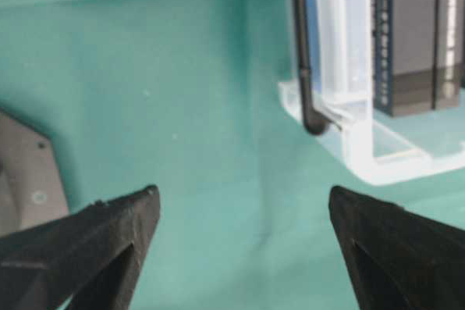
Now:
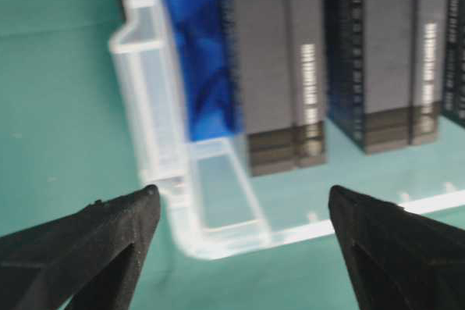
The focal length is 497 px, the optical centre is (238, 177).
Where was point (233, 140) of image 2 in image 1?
hidden
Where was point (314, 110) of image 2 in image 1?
[453, 53]
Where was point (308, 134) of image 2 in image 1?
[446, 76]
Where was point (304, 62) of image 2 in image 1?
[450, 6]
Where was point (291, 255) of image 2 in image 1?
hidden
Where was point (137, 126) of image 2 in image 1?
[332, 51]
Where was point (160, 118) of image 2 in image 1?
[354, 43]
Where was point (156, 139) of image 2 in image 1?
[348, 64]
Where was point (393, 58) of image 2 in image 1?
out of view
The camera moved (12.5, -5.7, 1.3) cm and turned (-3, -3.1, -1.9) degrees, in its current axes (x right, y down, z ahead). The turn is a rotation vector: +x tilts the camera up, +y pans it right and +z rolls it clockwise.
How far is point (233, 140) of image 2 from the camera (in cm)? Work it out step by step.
In image 1: hidden, so can't triangulate
Depth ≈ 39.9 cm
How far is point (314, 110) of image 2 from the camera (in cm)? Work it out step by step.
In image 1: (453, 53)
Lens distortion: small
Without the rotation = (453, 53) rotated by (3, 3.1, 1.9) degrees = (494, 29)
Parallax in x = 494 − 314 = 180 px
Pixels from centre = 494 − 238 = 256 px
Depth = (focal length × move right − pixels from centre × move ahead) / parallax = (497 × 12.5 − 256 × 1.3) / 180 = (6212.5 − 332.8) / 180 = 5879.7 / 180 = 32.7 cm
